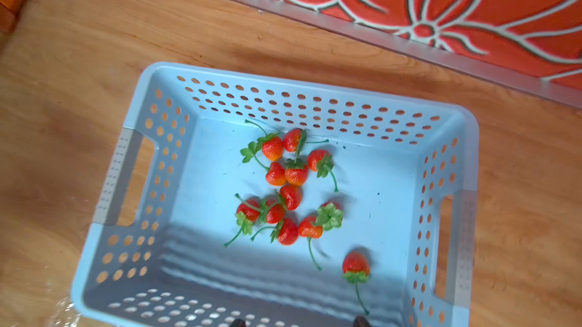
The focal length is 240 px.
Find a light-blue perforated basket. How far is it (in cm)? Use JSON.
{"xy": [159, 280], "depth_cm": 26.9}
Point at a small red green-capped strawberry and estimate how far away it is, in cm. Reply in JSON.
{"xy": [354, 266], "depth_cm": 24.6}
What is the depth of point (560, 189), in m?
0.263
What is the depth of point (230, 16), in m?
0.337
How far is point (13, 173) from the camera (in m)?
0.315
